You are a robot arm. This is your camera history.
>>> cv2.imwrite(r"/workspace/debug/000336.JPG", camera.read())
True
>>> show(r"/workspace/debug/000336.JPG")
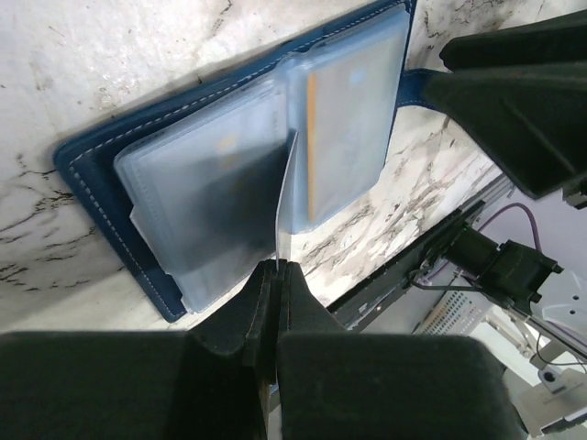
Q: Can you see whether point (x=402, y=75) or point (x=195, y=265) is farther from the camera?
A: Point (x=402, y=75)
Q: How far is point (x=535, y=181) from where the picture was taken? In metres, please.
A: 0.18 m
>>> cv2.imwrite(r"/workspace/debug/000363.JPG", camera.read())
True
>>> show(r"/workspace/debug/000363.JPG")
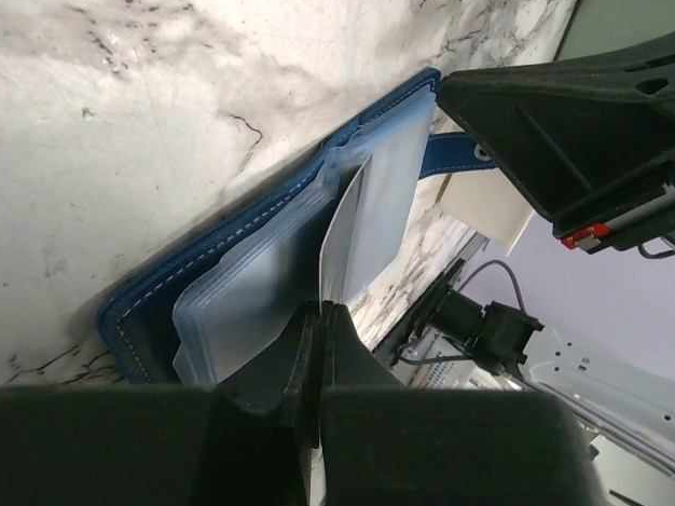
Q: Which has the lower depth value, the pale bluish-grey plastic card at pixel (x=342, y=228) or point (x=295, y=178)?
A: Point (x=295, y=178)
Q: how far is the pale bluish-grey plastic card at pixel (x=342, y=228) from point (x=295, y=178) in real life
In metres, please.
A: 0.03 m
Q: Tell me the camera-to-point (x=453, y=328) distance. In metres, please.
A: 0.58 m
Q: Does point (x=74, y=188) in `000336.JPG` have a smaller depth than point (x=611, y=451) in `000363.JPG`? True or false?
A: True
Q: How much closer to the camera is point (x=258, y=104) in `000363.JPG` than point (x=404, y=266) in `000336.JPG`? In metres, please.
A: 0.36 m
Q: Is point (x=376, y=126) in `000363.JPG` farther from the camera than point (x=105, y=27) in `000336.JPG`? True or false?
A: True
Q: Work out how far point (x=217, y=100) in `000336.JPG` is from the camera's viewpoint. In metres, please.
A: 0.11 m
